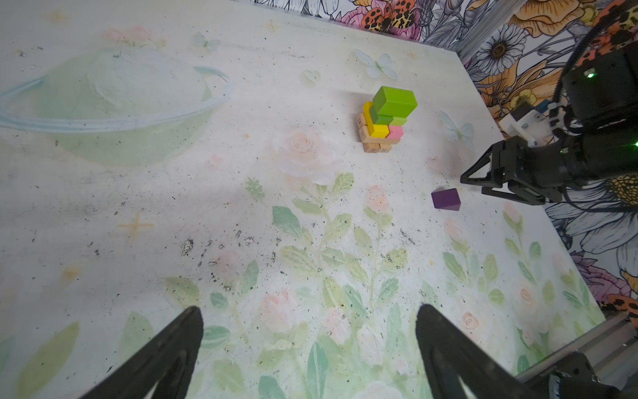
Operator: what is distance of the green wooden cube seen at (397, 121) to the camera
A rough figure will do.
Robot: Measured from the camera, the green wooden cube seen at (397, 121) is 38 centimeters away.
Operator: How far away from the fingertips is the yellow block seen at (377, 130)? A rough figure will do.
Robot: Distance from the claw tips to the yellow block seen at (377, 130) is estimated at 34 centimeters.
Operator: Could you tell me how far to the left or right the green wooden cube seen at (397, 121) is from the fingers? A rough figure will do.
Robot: With respect to the gripper tips, the lateral displacement of the green wooden cube seen at (397, 121) is 15 centimeters to the right.
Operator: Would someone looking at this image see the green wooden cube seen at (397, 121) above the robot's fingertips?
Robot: Yes.
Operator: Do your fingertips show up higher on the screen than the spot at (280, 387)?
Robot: Yes.
